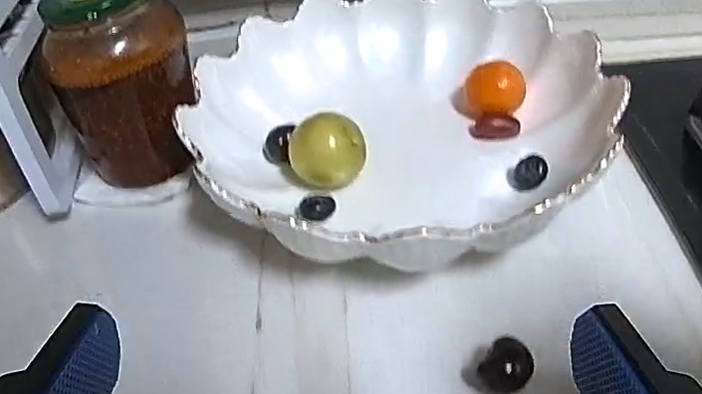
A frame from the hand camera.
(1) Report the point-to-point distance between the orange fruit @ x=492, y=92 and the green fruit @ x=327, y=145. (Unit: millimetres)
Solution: 127
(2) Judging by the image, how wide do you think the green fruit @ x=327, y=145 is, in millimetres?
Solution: 47
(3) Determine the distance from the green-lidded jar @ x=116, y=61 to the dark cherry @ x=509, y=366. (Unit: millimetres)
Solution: 284
